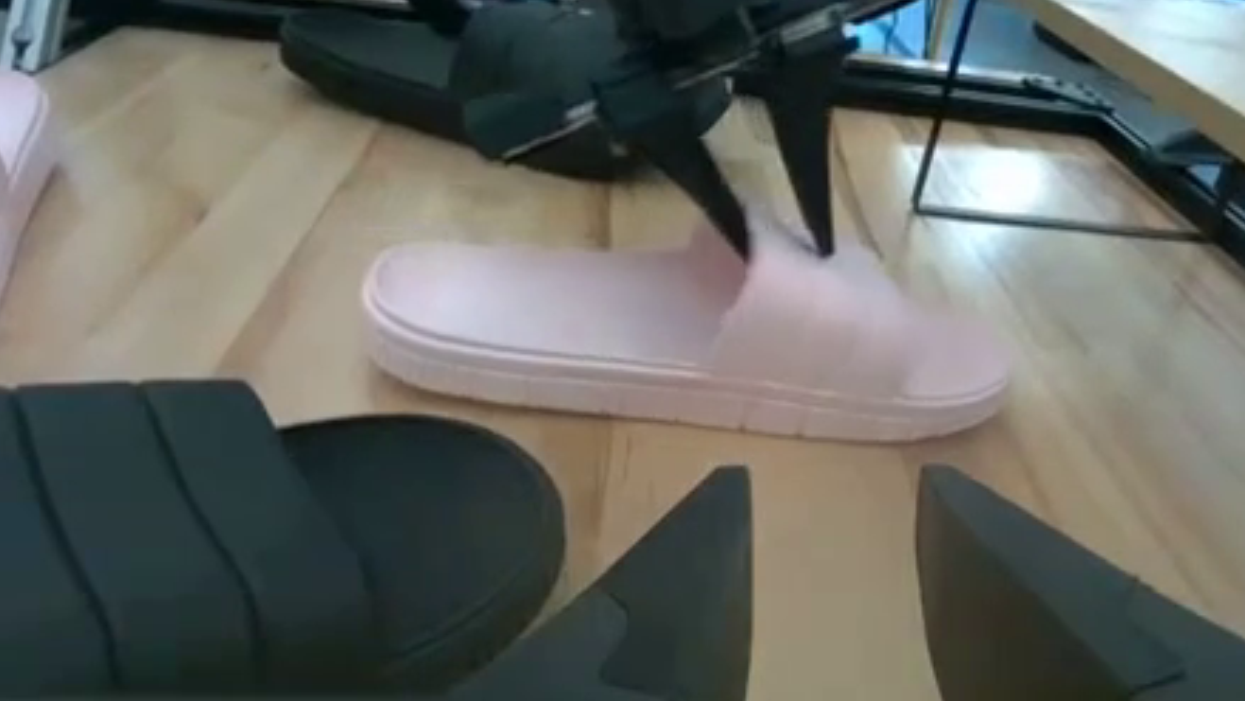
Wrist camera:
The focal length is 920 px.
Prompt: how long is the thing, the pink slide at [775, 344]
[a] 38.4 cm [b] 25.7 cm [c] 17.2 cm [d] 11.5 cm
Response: [b]

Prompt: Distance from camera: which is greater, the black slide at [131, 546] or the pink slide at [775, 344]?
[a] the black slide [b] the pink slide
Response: [b]

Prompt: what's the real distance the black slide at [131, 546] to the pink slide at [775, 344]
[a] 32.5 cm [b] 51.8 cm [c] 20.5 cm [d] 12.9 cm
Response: [c]

